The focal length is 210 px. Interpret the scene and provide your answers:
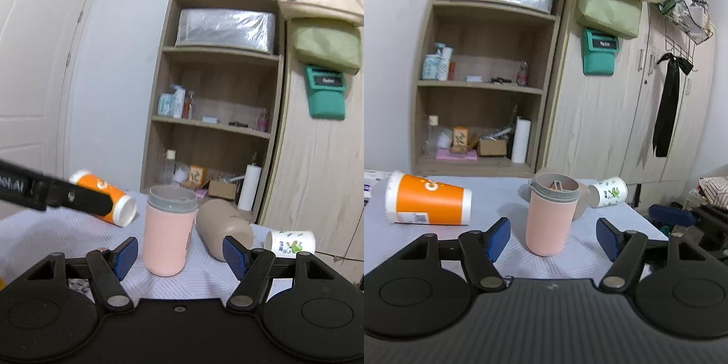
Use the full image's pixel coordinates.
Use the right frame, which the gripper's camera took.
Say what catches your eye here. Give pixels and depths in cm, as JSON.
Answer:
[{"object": "upright pink tumbler", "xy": [550, 217], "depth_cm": 26.4}, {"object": "orange cup", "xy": [428, 200], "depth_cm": 27.5}]

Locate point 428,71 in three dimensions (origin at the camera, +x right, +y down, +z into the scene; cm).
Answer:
(-41.0, -37.3, 56.1)

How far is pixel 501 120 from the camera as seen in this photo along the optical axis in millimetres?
985

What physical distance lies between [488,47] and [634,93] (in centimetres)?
70.1

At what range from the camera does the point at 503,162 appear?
0.864 m

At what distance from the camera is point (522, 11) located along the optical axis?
21.88 inches

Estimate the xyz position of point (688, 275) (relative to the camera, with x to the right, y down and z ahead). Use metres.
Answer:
(0.049, 0.033, 0.054)

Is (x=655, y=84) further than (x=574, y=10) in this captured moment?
Yes

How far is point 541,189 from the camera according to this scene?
25.6 centimetres

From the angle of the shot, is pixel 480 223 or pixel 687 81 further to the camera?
pixel 687 81

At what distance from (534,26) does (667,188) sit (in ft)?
3.977

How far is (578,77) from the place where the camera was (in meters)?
0.679

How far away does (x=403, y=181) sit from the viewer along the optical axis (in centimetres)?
26.5

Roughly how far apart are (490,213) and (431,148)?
24.32 inches

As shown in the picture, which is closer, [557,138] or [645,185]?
[557,138]

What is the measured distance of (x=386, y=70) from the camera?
70.4 centimetres

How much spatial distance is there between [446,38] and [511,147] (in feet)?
2.026

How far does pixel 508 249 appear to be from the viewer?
300 mm
